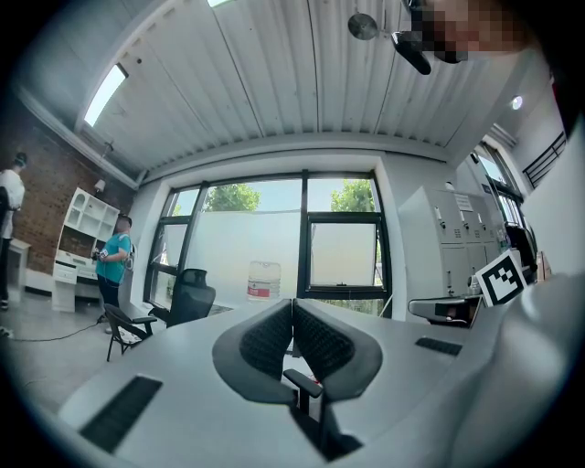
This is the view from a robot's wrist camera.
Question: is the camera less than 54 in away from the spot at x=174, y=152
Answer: No

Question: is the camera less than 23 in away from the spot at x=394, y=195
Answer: No

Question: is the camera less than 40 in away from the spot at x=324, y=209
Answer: No

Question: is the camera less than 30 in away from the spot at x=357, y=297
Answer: No

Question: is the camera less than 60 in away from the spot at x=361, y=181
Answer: No

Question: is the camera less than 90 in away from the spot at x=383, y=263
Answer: Yes

